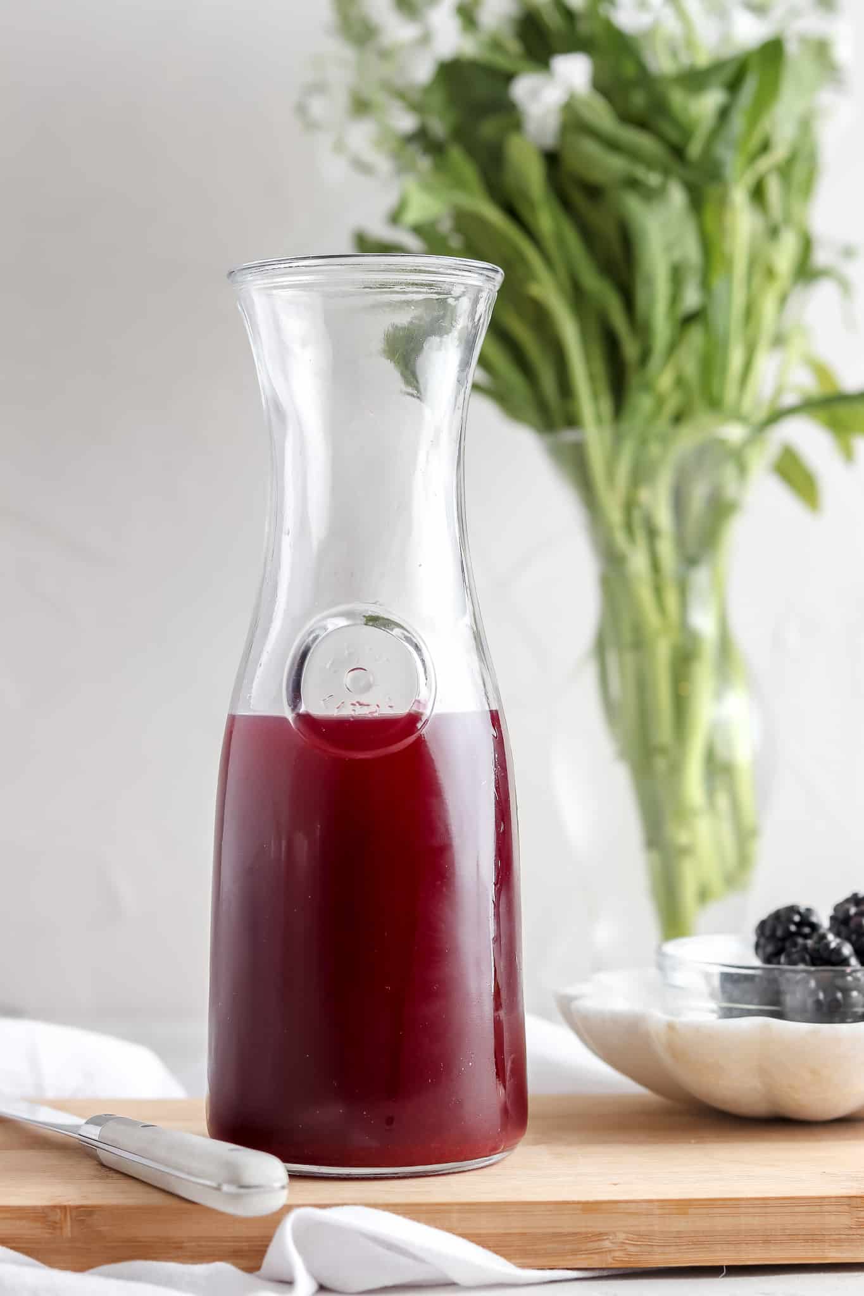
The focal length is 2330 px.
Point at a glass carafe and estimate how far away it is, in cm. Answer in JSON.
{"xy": [364, 748], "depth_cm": 64.2}
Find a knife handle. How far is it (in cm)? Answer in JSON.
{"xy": [189, 1164], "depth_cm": 61.0}
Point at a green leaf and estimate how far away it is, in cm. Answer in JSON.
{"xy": [649, 278], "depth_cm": 96.1}
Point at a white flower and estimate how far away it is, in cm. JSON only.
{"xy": [549, 96], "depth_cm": 93.1}
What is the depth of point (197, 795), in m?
1.122
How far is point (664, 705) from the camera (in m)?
0.984
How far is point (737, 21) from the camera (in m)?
0.981
